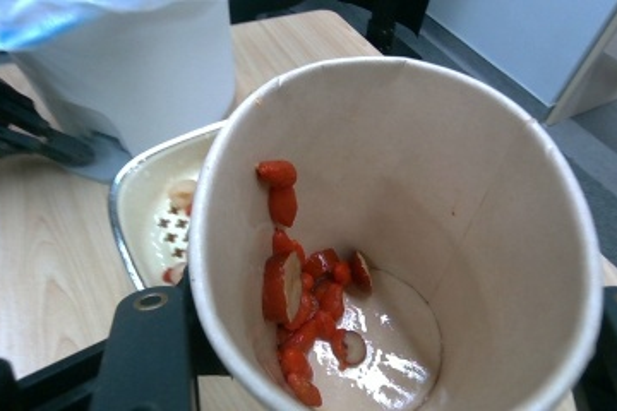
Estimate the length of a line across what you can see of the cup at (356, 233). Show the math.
Physical size ≈ 7.4 cm
Edges: (191, 233), (595, 233)
Size in pixels = 595 − 191 = 404 px
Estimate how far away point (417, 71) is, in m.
0.09
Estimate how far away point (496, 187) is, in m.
0.09
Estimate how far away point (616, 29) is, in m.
1.18
